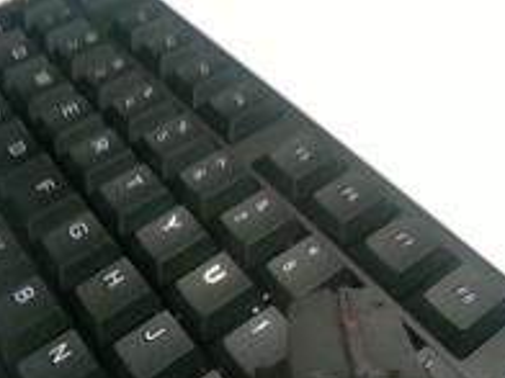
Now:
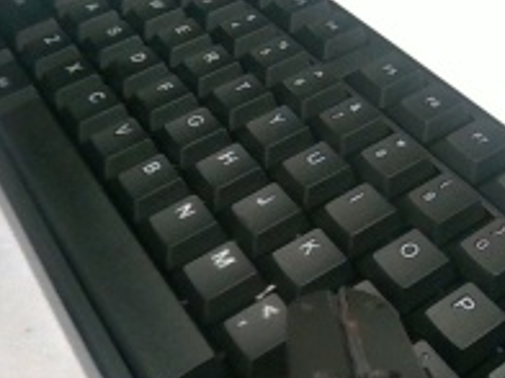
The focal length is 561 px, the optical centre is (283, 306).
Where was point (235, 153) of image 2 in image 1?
[122, 271]
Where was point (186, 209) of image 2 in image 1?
[61, 350]
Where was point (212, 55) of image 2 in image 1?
[101, 143]
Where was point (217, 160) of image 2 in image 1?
[101, 281]
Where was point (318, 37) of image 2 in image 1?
[223, 114]
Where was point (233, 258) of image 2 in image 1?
out of view
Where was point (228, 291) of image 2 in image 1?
out of view
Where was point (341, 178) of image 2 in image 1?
[244, 299]
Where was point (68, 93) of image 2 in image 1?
out of view
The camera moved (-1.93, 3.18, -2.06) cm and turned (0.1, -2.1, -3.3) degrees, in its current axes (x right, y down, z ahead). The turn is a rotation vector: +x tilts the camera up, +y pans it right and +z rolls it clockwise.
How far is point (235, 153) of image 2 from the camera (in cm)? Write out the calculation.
Match in image 1: (122, 271)
Lens distortion: small
With the camera's turn undone = (122, 271) rotated by (-0.1, 2.1, 3.3) degrees = (146, 264)
Disparity in y = 264 - 153 = 111 px
Pixels from centre = 264 - 306 = -42 px
Depth = (focal length * move down - pixels from centre * move ahead) / disparity = (561 * 3.18 - (-42) * (-2.06)) / 111 = (1783.98 - 86.52) / 111 = 1697.46 / 111 = 15.3 cm
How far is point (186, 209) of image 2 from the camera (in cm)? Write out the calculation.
Match in image 1: (61, 350)
Lens distortion: small
With the camera's turn undone = (61, 350) rotated by (-0.1, 2.1, 3.3) degrees = (82, 338)
Disparity in y = 338 - 209 = 129 px
Pixels from centre = 338 - 306 = 32 px
Depth = (focal length * move down - pixels from centre * move ahead) / disparity = (561 * 3.18 - 32 * (-2.06)) / 129 = (1783.98 - (-65.92)) / 129 = 1849.9 / 129 = 14.3 cm
